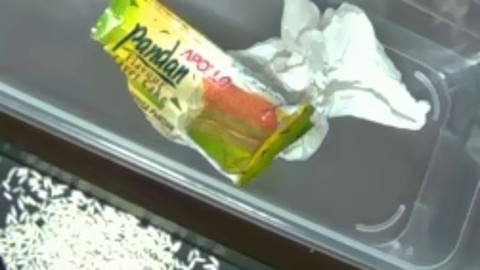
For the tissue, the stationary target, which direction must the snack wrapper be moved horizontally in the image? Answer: right
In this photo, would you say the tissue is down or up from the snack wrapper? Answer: up
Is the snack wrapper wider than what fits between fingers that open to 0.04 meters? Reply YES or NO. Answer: YES.
